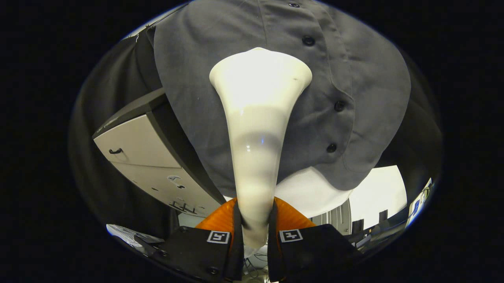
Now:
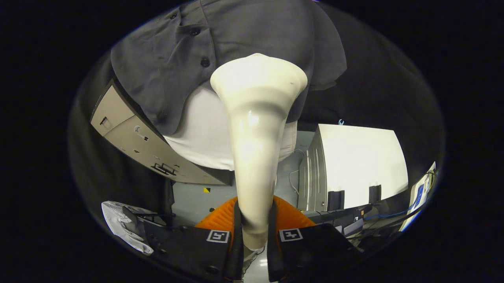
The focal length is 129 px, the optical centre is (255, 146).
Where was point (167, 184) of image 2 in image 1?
[174, 214]
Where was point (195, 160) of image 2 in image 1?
hidden
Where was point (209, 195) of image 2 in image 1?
hidden
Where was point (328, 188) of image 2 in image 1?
[352, 219]
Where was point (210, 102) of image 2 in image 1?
[314, 176]
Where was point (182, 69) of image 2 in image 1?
[309, 145]
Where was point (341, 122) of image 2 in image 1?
hidden
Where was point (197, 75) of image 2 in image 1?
[321, 155]
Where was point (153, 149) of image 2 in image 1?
[184, 193]
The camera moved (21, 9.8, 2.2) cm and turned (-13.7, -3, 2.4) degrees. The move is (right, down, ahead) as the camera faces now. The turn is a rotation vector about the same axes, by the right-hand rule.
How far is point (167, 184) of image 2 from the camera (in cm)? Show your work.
In image 1: (174, 214)
Lens distortion: too large to triangulate
Depth ≈ 108.2 cm
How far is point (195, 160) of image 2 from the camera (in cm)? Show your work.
In image 1: hidden, so can't triangulate
Depth ≈ 34.4 cm
